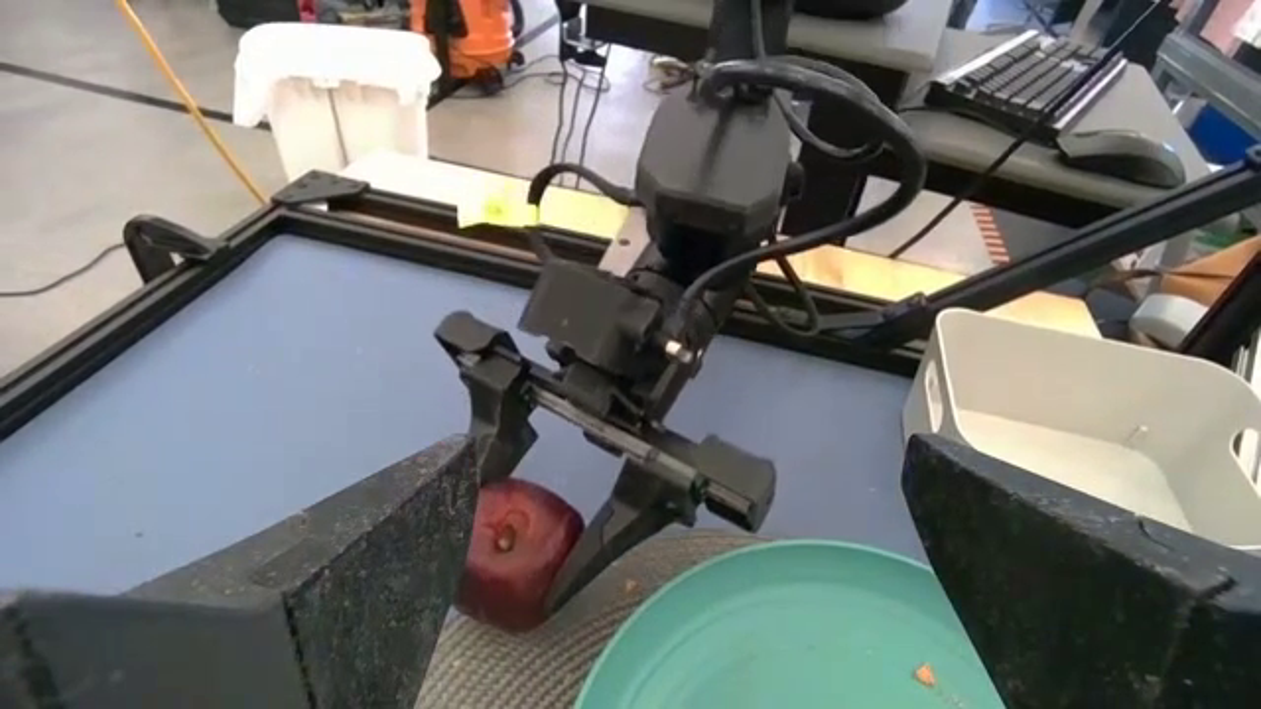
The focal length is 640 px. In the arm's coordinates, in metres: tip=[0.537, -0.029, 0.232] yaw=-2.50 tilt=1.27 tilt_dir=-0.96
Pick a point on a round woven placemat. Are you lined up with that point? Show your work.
Round woven placemat: at (497, 670)
Going straight down, the gripper lands: below the image
Gap right in the image ≈ -0.050 m
Gap up in the image ≈ 0.071 m
Image right, in the arm's axes = (cos(yaw), sin(yaw)) = (cos(-2.50), sin(-2.50)) = (-0.801, -0.598)
Image up, in the arm's axes = (-sin(yaw), cos(yaw)) = (0.598, -0.801)
Move = gap right * image right + gap up * image up = -0.050 * (-0.801, -0.598) + 0.071 * (0.598, -0.801) = (0.083, -0.027) m
Goal = tip + move = (0.537, -0.029) + (0.083, -0.027) = (0.620, -0.056) m
Length of the move = sqrt(0.083^2 + (-0.027)^2) = 0.087 m
Lined up (within 0.02 m)? 0.087 >= 0.02, so no
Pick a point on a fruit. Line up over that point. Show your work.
Fruit: at (527, 524)
Going straight down, the gripper lands: below the image
Gap right in the image ≈ -0.042 m
Gap up in the image ≈ 0.101 m
Image right, in the arm's axes = (cos(yaw), sin(yaw)) = (cos(-2.50), sin(-2.50)) = (-0.801, -0.598)
Image up, in the arm's axes = (-sin(yaw), cos(yaw)) = (0.598, -0.801)
Move = gap right * image right + gap up * image up = -0.042 * (-0.801, -0.598) + 0.101 * (0.598, -0.801) = (0.094, -0.056) m
Goal = tip + move = (0.537, -0.029) + (0.094, -0.056) = (0.631, -0.085) m
Length of the move = sqrt(0.094^2 + (-0.056)^2) = 0.109 m
Lined up to begin with (within 0.02 m)? 0.109 >= 0.02, so no
